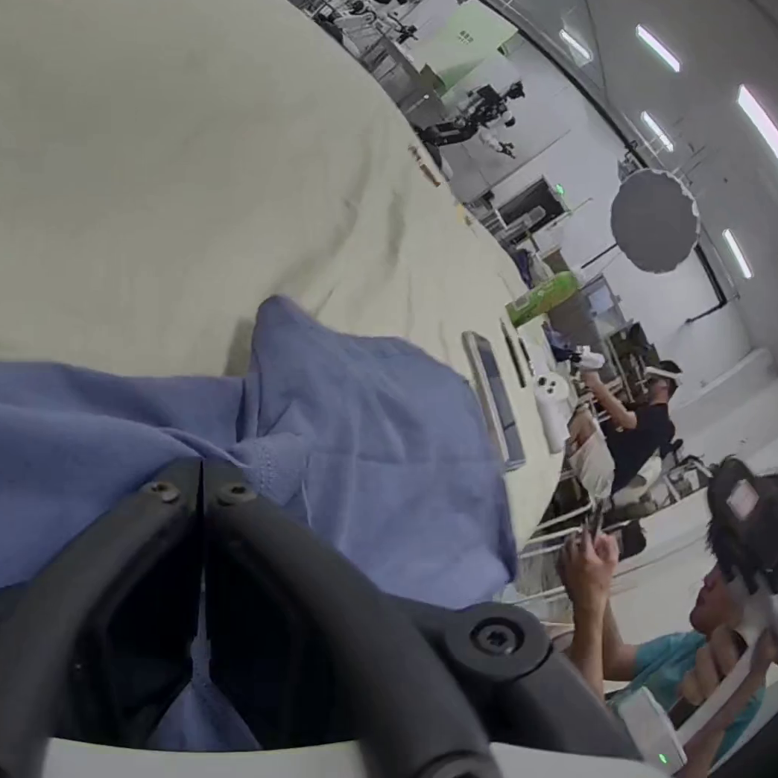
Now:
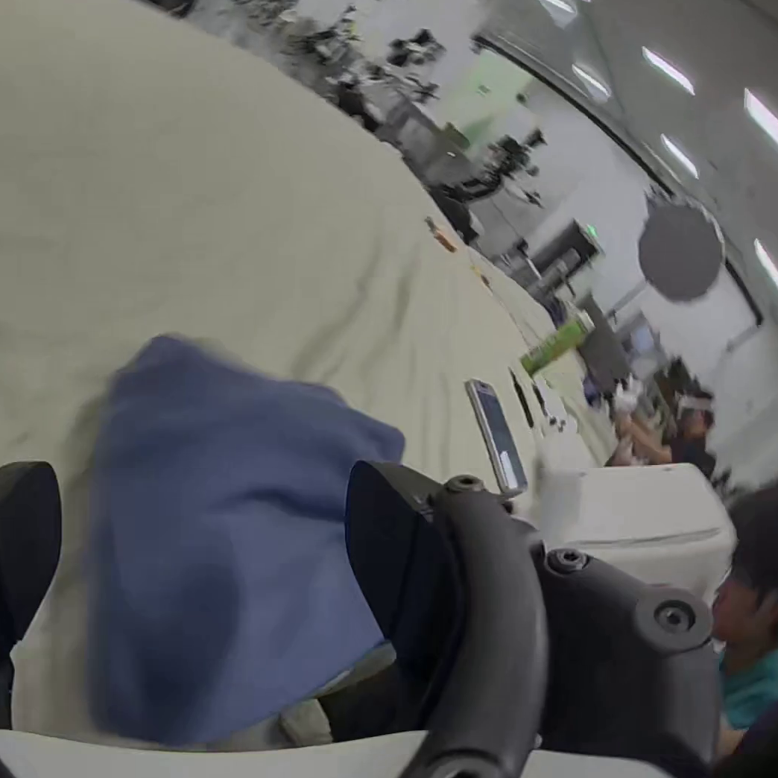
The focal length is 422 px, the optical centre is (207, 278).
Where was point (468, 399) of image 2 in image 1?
[465, 352]
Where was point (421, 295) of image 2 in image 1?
[413, 225]
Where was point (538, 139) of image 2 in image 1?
[518, 92]
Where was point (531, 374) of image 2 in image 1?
[516, 328]
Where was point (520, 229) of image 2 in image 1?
[490, 177]
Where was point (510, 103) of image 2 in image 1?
[492, 54]
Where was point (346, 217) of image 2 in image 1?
[330, 124]
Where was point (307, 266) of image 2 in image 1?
[284, 168]
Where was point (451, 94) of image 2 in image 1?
[431, 37]
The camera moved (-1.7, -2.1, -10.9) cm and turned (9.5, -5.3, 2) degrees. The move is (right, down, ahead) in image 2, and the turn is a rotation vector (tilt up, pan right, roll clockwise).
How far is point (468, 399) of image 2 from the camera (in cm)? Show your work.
Same point in image 1: (465, 352)
Lens distortion: too large to triangulate
Depth by eye ≈ 44.6 cm
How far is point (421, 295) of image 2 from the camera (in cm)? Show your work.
Same point in image 1: (413, 225)
Lens distortion: too large to triangulate
Depth by eye ≈ 56.2 cm
